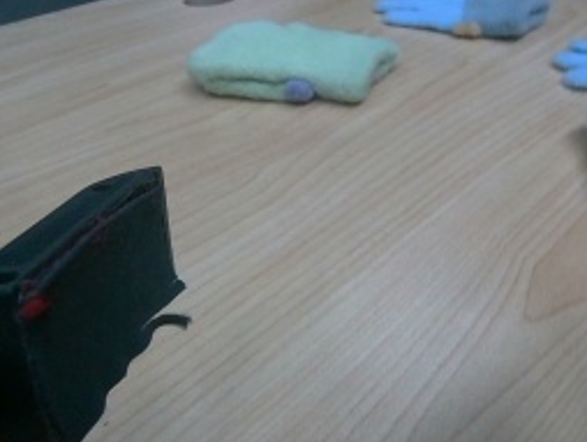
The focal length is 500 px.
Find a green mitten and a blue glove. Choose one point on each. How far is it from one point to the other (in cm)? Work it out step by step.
Green mitten: pixel (292, 65), depth ≈ 27.8 cm
Blue glove: pixel (465, 8), depth ≈ 36.3 cm
Gap in the image plane ≈ 12.9 cm
Depth gap = 36.3 - 27.8 = 8.5 cm
Total distance = √(gap in the image plane² + depth gap²) = √(12.9² + 8.5²) = 15.4 cm
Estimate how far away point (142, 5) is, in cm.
45.1
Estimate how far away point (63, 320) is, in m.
0.063
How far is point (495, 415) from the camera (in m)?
0.134
